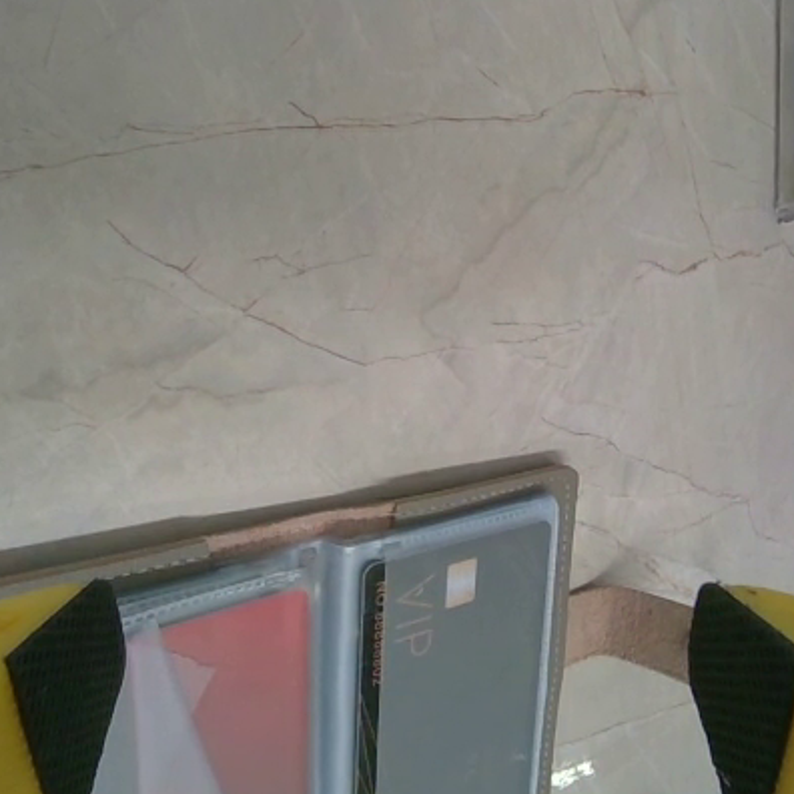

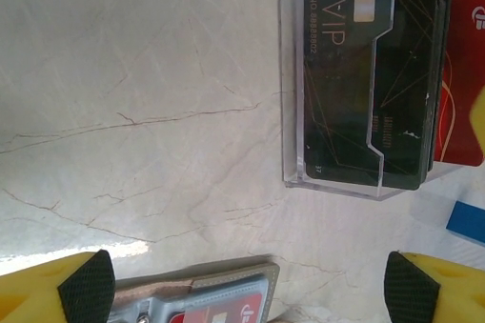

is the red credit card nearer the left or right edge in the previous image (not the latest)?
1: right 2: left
2
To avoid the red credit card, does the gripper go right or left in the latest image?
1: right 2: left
2
